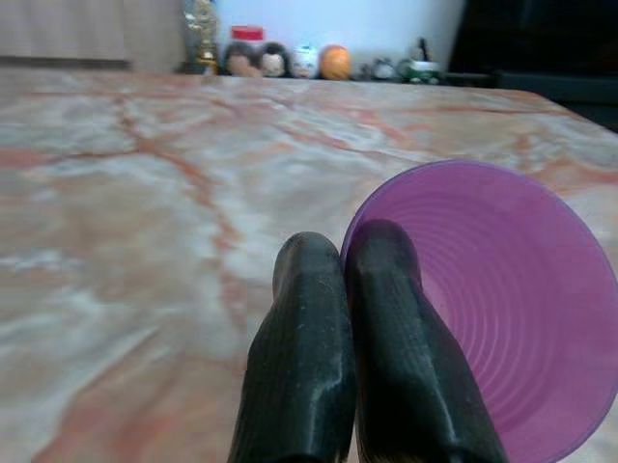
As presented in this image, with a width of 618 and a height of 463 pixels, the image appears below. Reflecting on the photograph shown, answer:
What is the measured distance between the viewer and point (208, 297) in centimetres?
25.9

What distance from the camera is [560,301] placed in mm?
114

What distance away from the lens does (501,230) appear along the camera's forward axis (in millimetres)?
125

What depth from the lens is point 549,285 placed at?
117mm

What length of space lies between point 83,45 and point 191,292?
76.7cm

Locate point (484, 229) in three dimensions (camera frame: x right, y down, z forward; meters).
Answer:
(0.057, 0.000, 0.128)

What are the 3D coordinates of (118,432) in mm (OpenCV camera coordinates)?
(-92, 97, 185)

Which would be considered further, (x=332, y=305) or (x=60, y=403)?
(x=60, y=403)

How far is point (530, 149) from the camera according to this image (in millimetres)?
512

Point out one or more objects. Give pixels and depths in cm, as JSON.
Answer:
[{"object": "purple cup", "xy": [503, 309], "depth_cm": 13.0}]

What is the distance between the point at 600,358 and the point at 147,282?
252 millimetres

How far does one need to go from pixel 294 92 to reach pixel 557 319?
2.032 ft

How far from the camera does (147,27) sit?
2.851 feet

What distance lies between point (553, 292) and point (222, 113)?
1.700ft

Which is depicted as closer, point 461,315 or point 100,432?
point 461,315

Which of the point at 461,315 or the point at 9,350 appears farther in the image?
the point at 9,350

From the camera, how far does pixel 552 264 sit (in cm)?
11.6

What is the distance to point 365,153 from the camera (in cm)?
46.5
